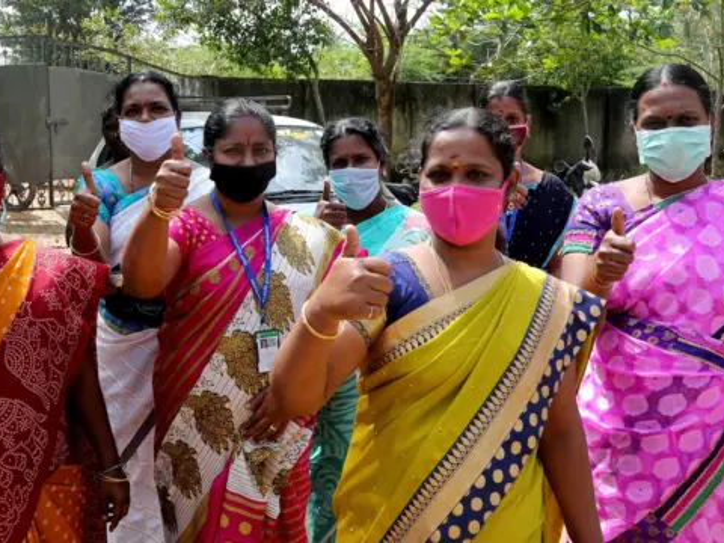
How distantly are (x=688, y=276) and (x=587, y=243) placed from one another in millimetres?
287

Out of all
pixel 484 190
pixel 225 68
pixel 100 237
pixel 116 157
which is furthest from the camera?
pixel 225 68

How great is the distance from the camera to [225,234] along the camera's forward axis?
2.55 m

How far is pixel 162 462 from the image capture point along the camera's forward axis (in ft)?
8.40

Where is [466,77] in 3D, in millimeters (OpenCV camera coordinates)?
(2275, -4216, 19525)

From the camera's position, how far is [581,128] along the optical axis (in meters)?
17.7

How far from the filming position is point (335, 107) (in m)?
14.9

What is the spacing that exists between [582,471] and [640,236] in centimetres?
78

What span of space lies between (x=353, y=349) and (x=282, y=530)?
3.20 ft

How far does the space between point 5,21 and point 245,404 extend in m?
31.8

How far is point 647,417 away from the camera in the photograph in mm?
2490

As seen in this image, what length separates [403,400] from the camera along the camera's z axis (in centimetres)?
192

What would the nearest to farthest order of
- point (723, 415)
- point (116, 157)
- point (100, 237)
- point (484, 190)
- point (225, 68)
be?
point (484, 190)
point (723, 415)
point (100, 237)
point (116, 157)
point (225, 68)

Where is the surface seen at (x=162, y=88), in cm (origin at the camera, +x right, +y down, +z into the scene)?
(-75, -69, 332)

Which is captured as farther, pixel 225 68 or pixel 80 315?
pixel 225 68

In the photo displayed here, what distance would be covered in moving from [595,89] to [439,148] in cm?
1665

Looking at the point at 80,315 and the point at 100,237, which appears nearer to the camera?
the point at 80,315

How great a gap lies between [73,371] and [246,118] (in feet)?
2.83

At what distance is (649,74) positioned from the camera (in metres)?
2.61

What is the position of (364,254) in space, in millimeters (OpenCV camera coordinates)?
(6, -50, 2554)

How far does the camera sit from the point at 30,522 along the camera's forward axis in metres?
2.25

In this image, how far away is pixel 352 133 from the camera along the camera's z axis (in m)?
3.29
